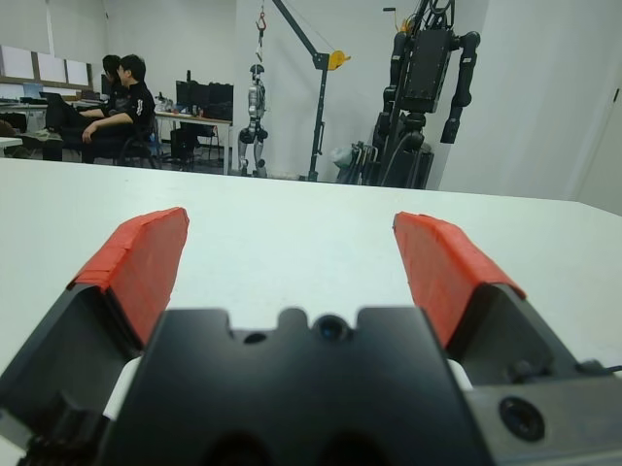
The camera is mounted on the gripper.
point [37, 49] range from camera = 3.33 m
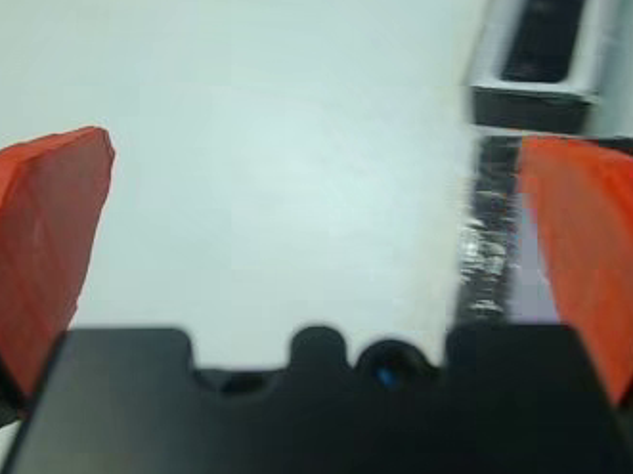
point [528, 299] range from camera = 0.20 m
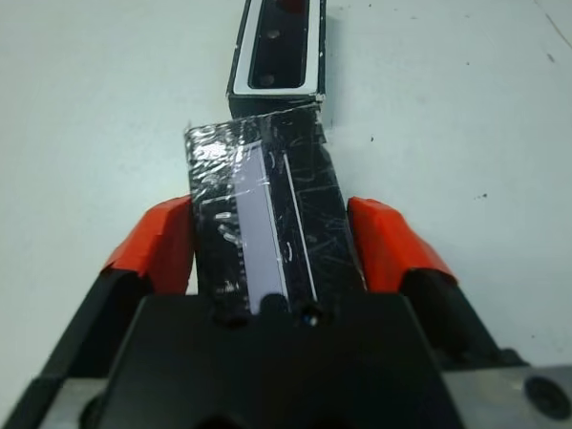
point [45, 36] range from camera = 0.23 m
